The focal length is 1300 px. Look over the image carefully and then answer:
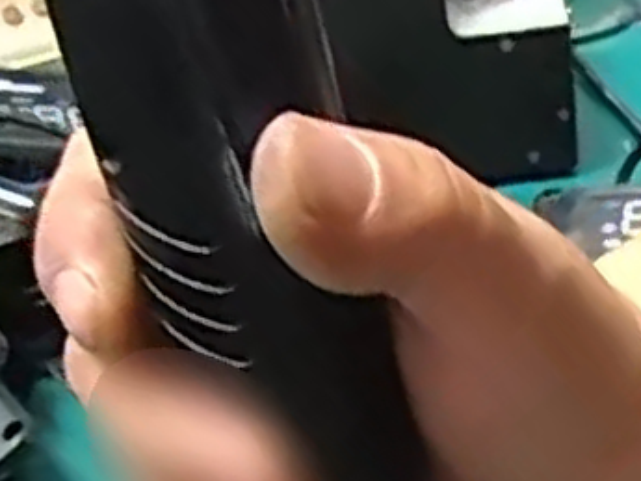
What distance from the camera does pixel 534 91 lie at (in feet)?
2.023

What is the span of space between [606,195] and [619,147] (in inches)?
2.35

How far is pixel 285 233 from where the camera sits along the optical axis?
171 millimetres

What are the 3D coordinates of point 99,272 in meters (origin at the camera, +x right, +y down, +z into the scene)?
(-0.034, 0.005, 0.202)

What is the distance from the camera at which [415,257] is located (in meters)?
0.182

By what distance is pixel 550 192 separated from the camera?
2.007 feet

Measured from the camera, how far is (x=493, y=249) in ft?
0.621

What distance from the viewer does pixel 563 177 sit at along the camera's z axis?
2.107ft

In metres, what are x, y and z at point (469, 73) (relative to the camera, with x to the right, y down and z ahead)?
(0.070, -0.078, 0.610)

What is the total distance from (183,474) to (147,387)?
1.6 centimetres

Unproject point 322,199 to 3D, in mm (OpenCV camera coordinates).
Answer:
(0, -5, 172)

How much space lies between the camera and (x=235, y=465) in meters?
0.200

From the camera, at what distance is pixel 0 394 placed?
50.1cm

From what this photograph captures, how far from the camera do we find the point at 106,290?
20.1 cm
